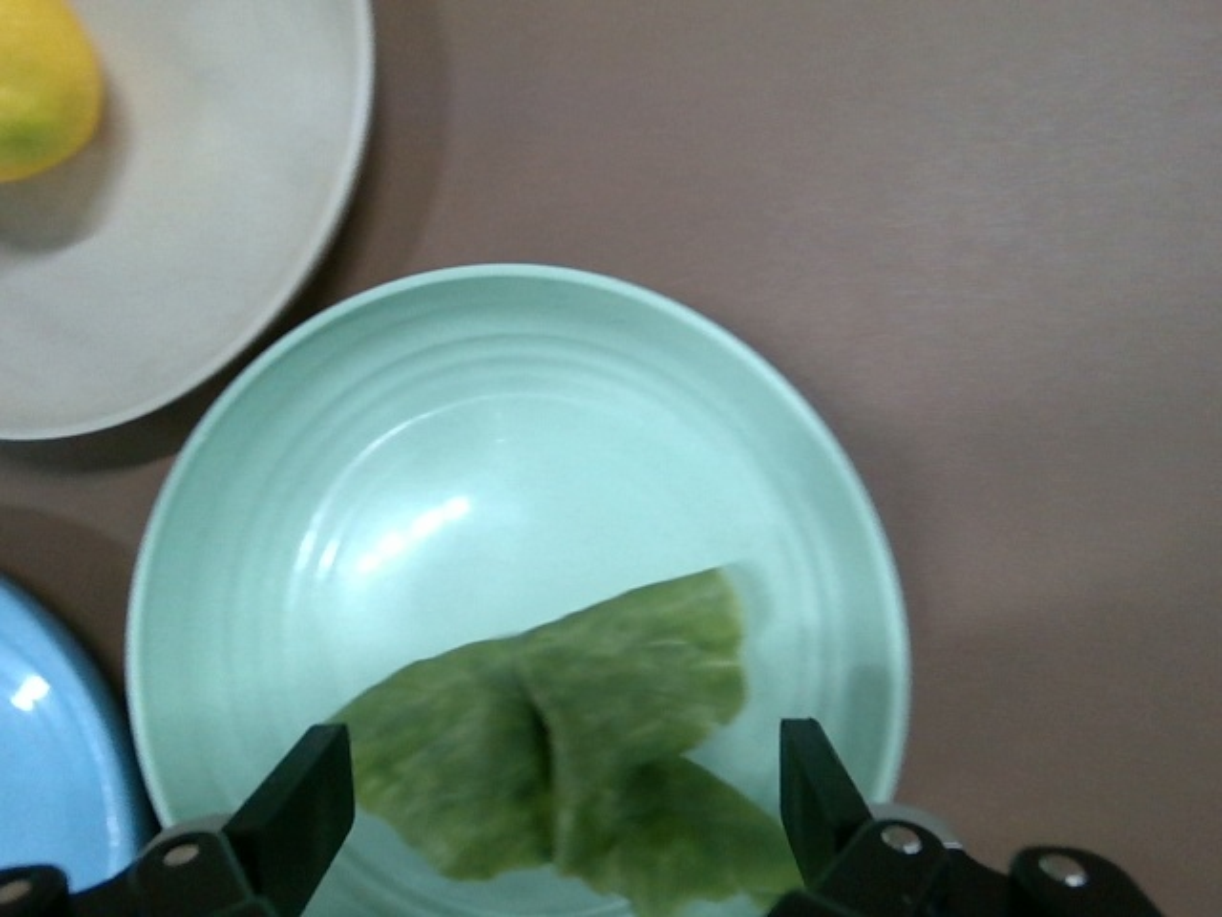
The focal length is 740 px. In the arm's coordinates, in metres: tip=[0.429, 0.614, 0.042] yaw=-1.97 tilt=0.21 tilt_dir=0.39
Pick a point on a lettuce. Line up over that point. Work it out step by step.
Lettuce: at (575, 746)
Spot straight below the gripper: (578, 712)
Gap right in the image ≈ 0.000 m
Gap up in the image ≈ -0.007 m
Image right, in the arm's axes = (cos(yaw), sin(yaw)) = (cos(-1.97), sin(-1.97)) = (-0.389, -0.921)
Image up, in the arm's axes = (-sin(yaw), cos(yaw)) = (0.921, -0.389)
Move = gap right × image right + gap up × image up = 0.000 × (-0.389, -0.921) + (-0.007) × (0.921, -0.389) = (-0.006, 0.003) m
New position = tip + move = (0.429, 0.614) + (-0.006, 0.003) = (0.423, 0.617) m
Distance to move = √((-0.006)² + 0.003²) = 0.007 m
Lined up before moving (within 0.02 m)? 0.007 < 0.02, so yes
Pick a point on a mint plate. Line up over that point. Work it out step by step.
Mint plate: at (478, 442)
Spot straight below the gripper: (578, 712)
Gap right in the image ≈ -0.030 m
Gap up in the image ≈ 0.066 m
Image right, in the arm's axes = (cos(yaw), sin(yaw)) = (cos(-1.97), sin(-1.97)) = (-0.389, -0.921)
Image up, in the arm's axes = (-sin(yaw), cos(yaw)) = (0.921, -0.389)
Move = gap right × image right + gap up × image up = -0.030 × (-0.389, -0.921) + 0.066 × (0.921, -0.389) = (0.072, 0.002) m
New position = tip + move = (0.429, 0.614) + (0.072, 0.002) = (0.501, 0.616) m
Distance to move = √(0.072² + 0.002²) = 0.072 m
Lined up before moving (within 0.02 m)? 0.072 ≥ 0.02, so no
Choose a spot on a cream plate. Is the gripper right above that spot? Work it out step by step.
Cream plate: at (209, 230)
Spot straight below the gripper: (578, 712)
Gap right in the image ≈ -0.110 m
Gap up in the image ≈ 0.129 m
Image right, in the arm's axes = (cos(yaw), sin(yaw)) = (cos(-1.97), sin(-1.97)) = (-0.389, -0.921)
Image up, in the arm's axes = (-sin(yaw), cos(yaw)) = (0.921, -0.389)
Move = gap right × image right + gap up × image up = -0.110 × (-0.389, -0.921) + 0.129 × (0.921, -0.389) = (0.162, 0.051) m
New position = tip + move = (0.429, 0.614) + (0.162, 0.051) = (0.591, 0.665) m
Distance to move = √(0.162² + 0.051²) = 0.170 m
Lined up (within 0.02 m)? 0.170 ≥ 0.02, so no
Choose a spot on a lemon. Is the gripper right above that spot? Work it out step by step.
Lemon: at (42, 85)
Spot straight below the gripper: (578, 712)
Gap right in the image ≈ -0.135 m
Gap up in the image ≈ 0.159 m
Image right, in the arm's axes = (cos(yaw), sin(yaw)) = (cos(-1.97), sin(-1.97)) = (-0.389, -0.921)
Image up, in the arm's axes = (-sin(yaw), cos(yaw)) = (0.921, -0.389)
Move = gap right × image right + gap up × image up = -0.135 × (-0.389, -0.921) + 0.159 × (0.921, -0.389) = (0.199, 0.062) m
New position = tip + move = (0.429, 0.614) + (0.199, 0.062) = (0.628, 0.676) m
Distance to move = √(0.199² + 0.062²) = 0.208 m
Lined up (within 0.02 m)? 0.208 ≥ 0.02, so no
